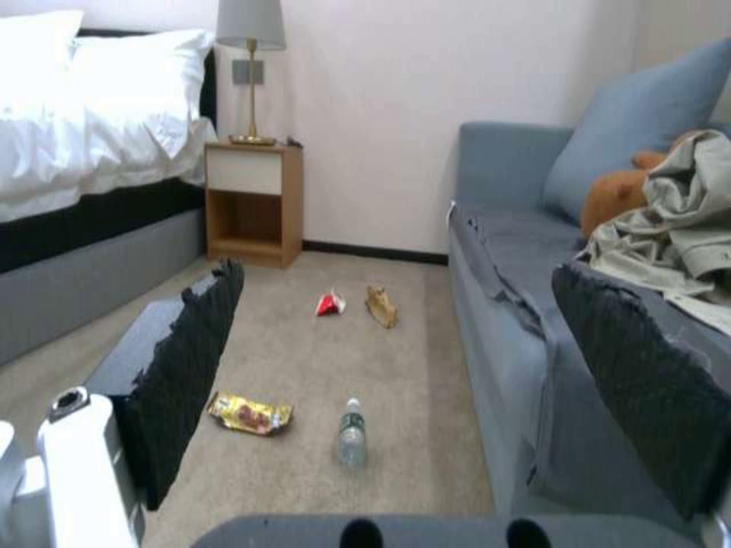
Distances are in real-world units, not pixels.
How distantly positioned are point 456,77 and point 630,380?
1.993 metres

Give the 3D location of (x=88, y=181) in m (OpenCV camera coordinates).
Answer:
(-0.851, -0.220, 1.129)

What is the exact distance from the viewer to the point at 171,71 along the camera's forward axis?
1796mm

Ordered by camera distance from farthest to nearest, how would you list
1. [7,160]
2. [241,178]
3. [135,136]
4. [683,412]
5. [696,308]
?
[241,178]
[135,136]
[7,160]
[696,308]
[683,412]

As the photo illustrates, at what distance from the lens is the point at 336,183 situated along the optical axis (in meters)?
2.063

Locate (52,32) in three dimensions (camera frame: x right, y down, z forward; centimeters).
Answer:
(-164.7, -96.3, 193.8)

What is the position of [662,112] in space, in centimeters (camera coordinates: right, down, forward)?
(88.8, -37.3, 111.3)

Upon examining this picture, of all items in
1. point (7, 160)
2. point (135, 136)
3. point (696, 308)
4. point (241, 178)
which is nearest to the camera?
point (696, 308)

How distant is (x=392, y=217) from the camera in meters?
2.055

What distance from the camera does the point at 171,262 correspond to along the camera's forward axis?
5.325 ft

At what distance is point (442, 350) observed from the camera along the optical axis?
4.160ft

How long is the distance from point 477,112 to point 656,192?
1175 millimetres

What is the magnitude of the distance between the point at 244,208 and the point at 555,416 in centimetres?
185.3

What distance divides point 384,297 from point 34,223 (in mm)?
1101

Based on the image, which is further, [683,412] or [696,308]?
[696,308]

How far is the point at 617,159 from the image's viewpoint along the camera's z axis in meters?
1.178

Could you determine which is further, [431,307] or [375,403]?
[431,307]

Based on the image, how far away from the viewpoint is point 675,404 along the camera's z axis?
3.10 inches

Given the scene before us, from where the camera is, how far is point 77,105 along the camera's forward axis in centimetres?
113.0

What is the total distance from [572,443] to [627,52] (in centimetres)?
184.3

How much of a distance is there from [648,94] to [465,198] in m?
0.785

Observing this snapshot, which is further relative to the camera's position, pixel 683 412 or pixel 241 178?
pixel 241 178

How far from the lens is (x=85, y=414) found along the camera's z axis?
0.210 feet
